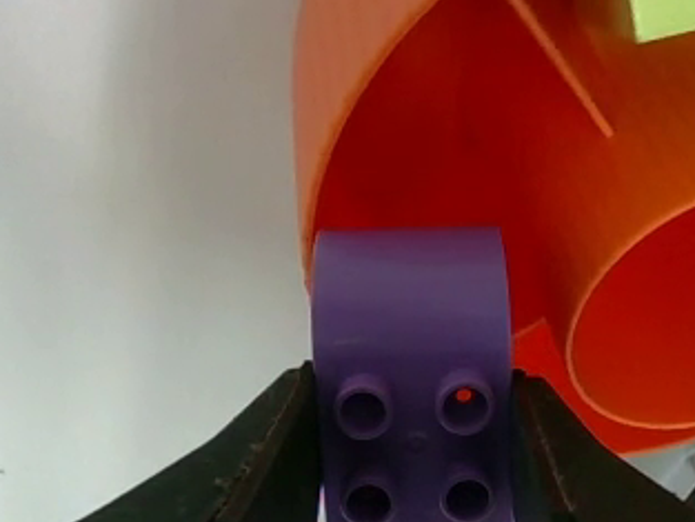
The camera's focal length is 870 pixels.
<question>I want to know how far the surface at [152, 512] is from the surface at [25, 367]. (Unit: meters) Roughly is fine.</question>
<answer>0.24 meters.</answer>
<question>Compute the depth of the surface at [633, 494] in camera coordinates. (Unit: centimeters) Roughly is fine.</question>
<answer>9 centimeters.</answer>
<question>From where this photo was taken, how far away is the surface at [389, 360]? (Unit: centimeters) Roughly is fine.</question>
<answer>14 centimeters.</answer>
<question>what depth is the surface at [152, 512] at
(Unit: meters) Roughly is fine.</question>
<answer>0.09 meters.</answer>
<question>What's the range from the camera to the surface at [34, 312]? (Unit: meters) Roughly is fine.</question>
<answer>0.29 meters.</answer>
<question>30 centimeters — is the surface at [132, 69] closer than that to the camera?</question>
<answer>Yes.</answer>
